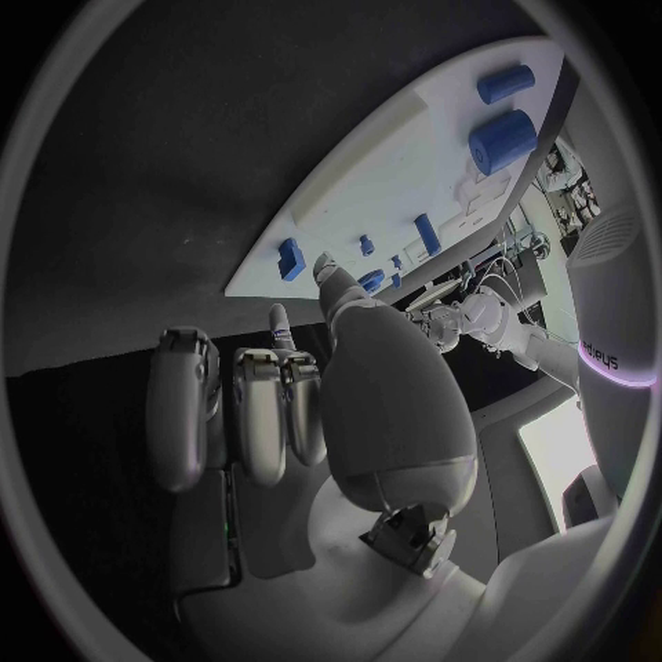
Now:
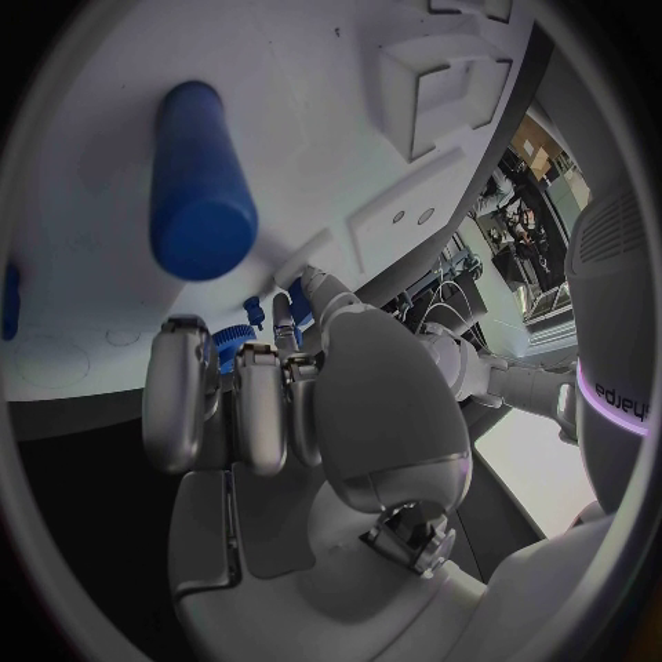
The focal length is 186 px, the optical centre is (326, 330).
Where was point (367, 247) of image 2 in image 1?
[445, 237]
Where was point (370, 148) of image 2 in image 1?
[452, 206]
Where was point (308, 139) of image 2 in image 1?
[435, 210]
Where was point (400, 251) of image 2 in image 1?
[463, 236]
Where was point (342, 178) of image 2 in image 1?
[441, 216]
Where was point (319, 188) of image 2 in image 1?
[433, 220]
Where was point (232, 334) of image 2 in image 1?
[378, 273]
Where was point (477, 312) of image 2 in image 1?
[536, 292]
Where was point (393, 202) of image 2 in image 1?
[460, 220]
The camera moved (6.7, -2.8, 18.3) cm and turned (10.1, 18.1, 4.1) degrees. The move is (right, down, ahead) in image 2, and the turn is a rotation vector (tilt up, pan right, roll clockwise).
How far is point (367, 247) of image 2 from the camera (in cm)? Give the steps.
In image 1: (445, 237)
Lens distortion: too large to triangulate
Depth by eye ≈ 16.1 cm
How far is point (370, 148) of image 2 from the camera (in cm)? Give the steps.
In image 1: (452, 206)
Lens distortion: too large to triangulate
Depth by eye ≈ 7.7 cm
